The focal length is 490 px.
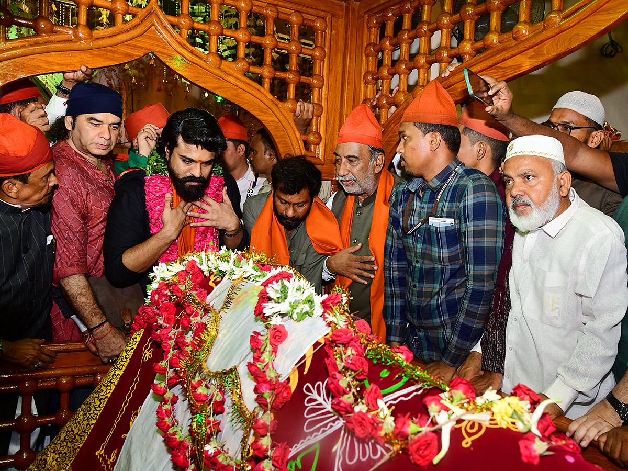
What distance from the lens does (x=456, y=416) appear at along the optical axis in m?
1.00

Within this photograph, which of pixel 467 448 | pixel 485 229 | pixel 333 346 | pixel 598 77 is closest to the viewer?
pixel 467 448

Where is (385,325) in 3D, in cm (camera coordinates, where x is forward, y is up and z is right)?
(285, -52, 41)

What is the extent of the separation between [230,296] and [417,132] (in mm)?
1392

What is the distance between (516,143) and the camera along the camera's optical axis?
2.21 meters

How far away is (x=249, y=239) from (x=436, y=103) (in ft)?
4.88

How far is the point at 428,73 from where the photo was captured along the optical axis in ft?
10.6

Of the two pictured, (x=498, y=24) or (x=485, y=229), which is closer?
(x=485, y=229)

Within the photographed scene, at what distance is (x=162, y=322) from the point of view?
2.05 meters

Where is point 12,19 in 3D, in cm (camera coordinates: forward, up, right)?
(272, 119, -166)

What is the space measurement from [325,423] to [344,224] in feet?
6.79

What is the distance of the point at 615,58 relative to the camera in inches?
191

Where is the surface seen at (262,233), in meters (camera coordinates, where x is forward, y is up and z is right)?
(3.25, 0.01, -0.34)

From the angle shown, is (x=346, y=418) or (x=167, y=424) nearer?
(x=346, y=418)

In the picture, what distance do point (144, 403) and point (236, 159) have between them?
2.83 meters

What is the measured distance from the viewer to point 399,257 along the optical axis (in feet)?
9.07

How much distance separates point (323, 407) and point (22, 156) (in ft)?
6.74

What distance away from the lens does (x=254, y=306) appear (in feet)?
5.87

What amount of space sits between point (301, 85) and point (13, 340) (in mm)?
4847

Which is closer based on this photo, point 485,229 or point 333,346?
point 333,346

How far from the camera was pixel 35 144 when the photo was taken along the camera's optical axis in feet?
8.23

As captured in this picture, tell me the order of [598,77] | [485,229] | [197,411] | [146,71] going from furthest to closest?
[146,71]
[598,77]
[485,229]
[197,411]

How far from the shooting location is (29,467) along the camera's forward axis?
7.39 ft
